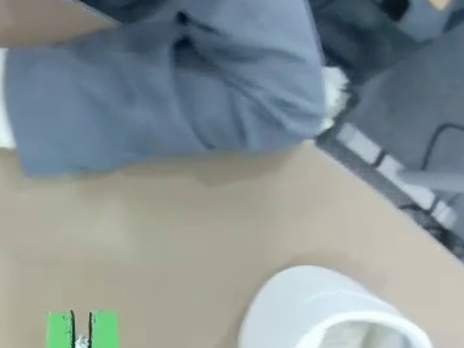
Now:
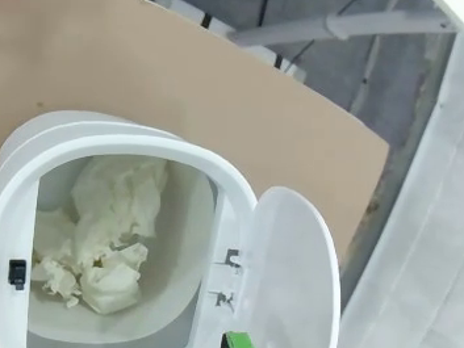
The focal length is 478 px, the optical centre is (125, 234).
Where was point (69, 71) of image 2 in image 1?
[320, 239]
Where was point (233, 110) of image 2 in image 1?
[416, 282]
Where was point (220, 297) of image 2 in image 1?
out of view
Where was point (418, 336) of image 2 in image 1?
out of view
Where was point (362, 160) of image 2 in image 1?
out of view
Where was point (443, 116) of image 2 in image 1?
out of view
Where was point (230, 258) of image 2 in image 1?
out of view
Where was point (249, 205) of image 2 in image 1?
out of view
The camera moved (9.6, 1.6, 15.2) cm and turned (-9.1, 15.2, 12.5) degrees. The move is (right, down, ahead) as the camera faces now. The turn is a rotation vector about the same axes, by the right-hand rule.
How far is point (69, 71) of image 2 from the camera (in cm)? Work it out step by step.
In image 1: (320, 239)
Lens distortion: too large to triangulate
Depth ≈ 30.5 cm
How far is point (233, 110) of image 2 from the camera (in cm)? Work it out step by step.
In image 1: (416, 282)
Lens distortion: too large to triangulate
Depth ≈ 34.5 cm
